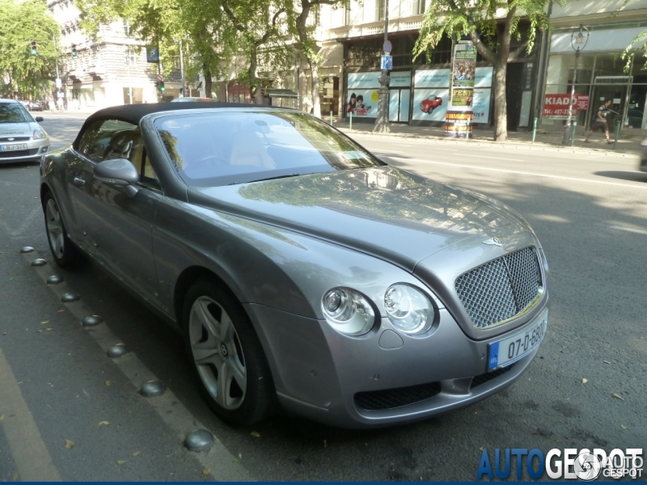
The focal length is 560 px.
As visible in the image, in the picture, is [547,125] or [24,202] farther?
[547,125]

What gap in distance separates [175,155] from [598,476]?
9.07 feet

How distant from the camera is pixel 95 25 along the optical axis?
117 feet

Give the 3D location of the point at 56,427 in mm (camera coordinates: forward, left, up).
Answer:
(2816, 1336, -926)

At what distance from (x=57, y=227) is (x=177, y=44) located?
3469 centimetres

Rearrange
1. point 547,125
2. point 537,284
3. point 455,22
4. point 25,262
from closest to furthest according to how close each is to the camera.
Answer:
point 537,284
point 25,262
point 455,22
point 547,125

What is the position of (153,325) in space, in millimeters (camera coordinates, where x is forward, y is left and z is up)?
(4066, 1227, -601)

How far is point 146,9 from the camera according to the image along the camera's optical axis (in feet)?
109

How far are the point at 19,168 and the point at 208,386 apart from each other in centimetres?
1139

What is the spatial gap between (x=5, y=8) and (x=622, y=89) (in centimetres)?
6402

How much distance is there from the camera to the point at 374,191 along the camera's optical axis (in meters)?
3.22

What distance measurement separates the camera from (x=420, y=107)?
29.9 meters

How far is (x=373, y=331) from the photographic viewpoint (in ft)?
7.26

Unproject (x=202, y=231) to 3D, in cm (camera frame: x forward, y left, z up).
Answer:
(277, 59, 6)

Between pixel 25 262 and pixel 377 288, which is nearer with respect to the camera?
pixel 377 288

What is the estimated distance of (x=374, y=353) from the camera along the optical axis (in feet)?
7.25

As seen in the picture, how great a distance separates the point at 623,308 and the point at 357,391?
2937 millimetres

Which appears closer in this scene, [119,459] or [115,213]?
[119,459]

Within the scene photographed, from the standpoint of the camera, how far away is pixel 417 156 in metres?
14.5

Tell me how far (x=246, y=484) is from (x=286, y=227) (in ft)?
3.75

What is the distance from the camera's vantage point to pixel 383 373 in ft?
7.34

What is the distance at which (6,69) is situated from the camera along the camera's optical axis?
70312mm

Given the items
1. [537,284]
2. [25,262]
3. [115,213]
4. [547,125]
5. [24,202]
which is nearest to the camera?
[537,284]
